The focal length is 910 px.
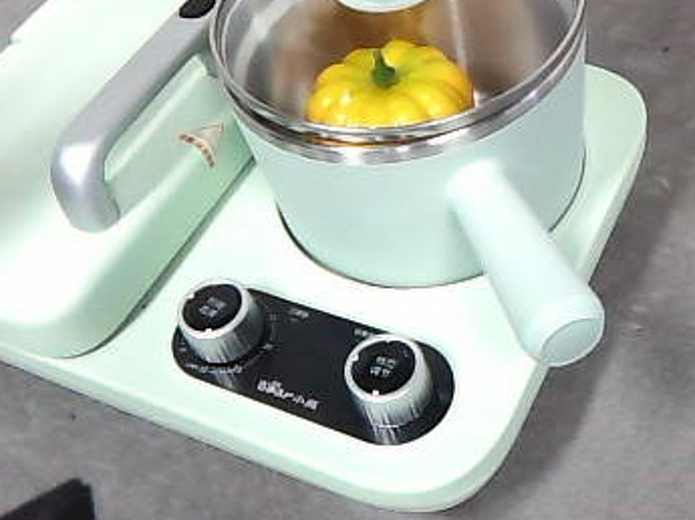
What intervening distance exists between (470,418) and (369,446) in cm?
4.2

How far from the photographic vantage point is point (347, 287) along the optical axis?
16.35 inches

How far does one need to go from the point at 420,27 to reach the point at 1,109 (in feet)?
0.743

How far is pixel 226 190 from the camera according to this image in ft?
1.541

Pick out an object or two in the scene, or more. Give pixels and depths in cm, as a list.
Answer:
- yellow-orange pumpkin (385, 87): 41.4 cm
- steamer (411, 202): 35.8 cm

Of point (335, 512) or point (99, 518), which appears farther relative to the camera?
point (99, 518)

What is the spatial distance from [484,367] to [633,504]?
0.291 ft

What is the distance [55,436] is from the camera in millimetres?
469

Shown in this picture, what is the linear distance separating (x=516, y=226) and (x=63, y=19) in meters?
0.328

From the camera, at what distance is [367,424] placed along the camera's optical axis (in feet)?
1.199

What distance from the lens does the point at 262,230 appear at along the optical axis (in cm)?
45.0

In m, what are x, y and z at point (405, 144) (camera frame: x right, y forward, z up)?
(0.022, 0.338, 0.043)

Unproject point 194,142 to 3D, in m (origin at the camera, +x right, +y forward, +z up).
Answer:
(-0.074, 0.453, 0.057)

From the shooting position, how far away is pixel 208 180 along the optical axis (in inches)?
18.00

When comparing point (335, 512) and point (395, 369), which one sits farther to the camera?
point (335, 512)

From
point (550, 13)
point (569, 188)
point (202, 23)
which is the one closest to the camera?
point (550, 13)

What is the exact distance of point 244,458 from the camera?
1.425 ft

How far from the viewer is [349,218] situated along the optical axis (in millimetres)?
377
